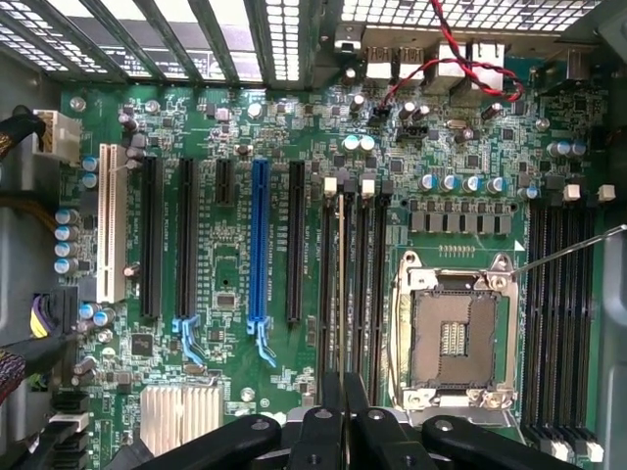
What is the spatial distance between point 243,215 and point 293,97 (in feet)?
0.248

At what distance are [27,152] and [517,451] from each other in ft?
0.815

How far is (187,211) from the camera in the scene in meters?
0.222

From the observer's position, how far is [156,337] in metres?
0.225

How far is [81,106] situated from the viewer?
8.67 inches

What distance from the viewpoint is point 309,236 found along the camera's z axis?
0.228m

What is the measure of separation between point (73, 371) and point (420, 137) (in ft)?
0.779

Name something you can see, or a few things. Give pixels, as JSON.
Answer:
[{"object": "ram", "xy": [342, 274]}]

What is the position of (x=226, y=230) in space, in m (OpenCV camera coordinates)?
(-0.050, -0.005, 0.226)

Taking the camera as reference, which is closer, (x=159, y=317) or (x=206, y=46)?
(x=206, y=46)

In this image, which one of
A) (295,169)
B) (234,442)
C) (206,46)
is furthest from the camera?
(295,169)

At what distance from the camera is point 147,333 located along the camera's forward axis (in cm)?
22.5

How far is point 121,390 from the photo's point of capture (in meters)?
0.224

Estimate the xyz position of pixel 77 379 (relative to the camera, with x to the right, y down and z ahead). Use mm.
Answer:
(-132, 79, 214)

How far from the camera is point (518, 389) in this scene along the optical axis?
234 millimetres

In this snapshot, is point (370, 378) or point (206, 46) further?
point (370, 378)

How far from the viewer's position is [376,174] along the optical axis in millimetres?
229

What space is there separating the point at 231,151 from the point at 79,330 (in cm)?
13.2
